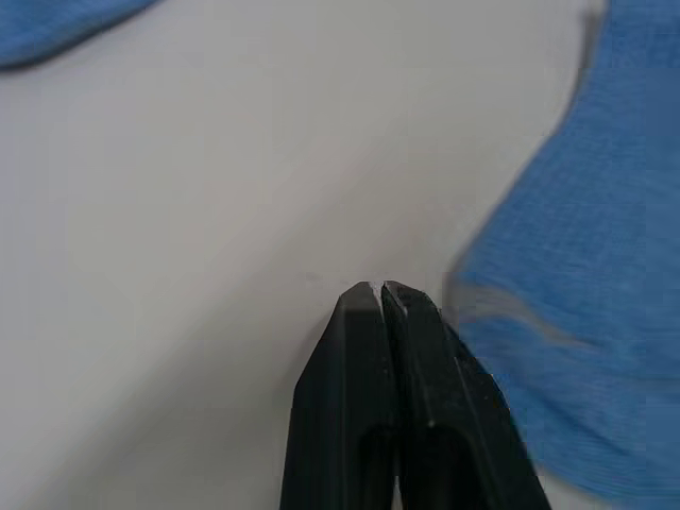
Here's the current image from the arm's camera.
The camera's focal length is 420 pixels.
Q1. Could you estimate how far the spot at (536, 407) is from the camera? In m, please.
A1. It's about 0.10 m away.

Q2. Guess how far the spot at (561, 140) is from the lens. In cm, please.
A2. 14 cm from the camera.

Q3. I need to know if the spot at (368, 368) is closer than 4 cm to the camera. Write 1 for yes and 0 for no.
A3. 0

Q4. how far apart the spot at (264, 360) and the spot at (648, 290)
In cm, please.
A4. About 11 cm.

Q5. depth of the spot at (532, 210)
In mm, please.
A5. Close to 126 mm.

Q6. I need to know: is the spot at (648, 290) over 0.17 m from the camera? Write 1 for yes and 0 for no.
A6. 0

